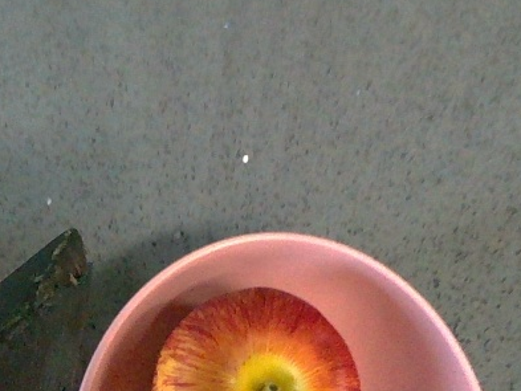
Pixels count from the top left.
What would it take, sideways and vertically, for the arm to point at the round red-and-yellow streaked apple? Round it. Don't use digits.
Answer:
Left by one centimetre, down by eight centimetres
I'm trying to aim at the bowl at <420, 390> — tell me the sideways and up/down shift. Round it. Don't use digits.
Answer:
Right by five centimetres, down by ten centimetres
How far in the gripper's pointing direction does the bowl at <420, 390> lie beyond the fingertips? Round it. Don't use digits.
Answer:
Four centimetres
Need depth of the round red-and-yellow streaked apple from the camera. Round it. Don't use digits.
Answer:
Sixteen centimetres
